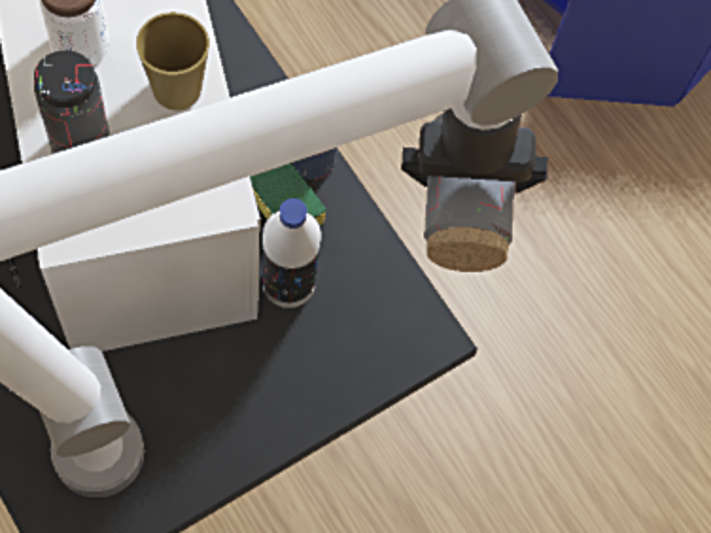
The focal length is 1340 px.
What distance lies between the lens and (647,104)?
9.087 ft

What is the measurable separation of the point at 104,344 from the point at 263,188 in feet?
0.886

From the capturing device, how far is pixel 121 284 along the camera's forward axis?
4.625ft

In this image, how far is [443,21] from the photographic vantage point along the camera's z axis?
104.9 centimetres

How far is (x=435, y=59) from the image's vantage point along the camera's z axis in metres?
1.020

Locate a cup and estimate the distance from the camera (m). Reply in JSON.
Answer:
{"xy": [174, 51], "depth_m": 1.398}

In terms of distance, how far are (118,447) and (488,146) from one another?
1.891 feet

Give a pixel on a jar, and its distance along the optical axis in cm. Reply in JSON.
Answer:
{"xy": [70, 101], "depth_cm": 124.2}

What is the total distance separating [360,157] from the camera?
2672 mm

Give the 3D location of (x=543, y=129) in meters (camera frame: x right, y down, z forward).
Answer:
(0.384, -0.280, 2.728)

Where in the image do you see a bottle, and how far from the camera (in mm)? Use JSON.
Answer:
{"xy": [290, 254], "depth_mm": 1475}

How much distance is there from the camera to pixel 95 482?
147.5cm

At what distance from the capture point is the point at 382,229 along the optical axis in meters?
1.661

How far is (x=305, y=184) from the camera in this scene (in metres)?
1.637

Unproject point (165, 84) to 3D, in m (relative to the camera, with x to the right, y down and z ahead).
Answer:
(-0.191, -0.184, 1.344)

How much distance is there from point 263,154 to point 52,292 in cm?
48.5
